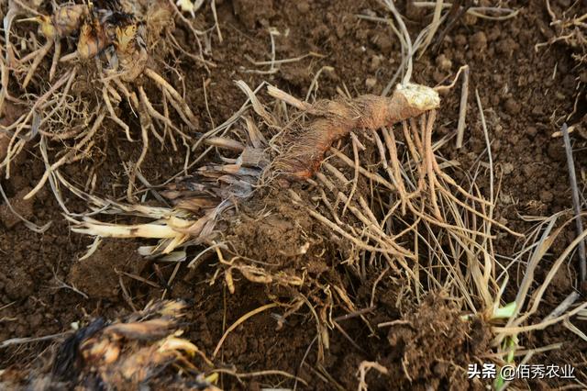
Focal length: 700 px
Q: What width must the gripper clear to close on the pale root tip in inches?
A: Around 0.5 inches
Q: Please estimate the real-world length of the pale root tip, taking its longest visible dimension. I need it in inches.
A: Around 1.0 inches
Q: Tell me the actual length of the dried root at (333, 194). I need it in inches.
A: Around 8.6 inches
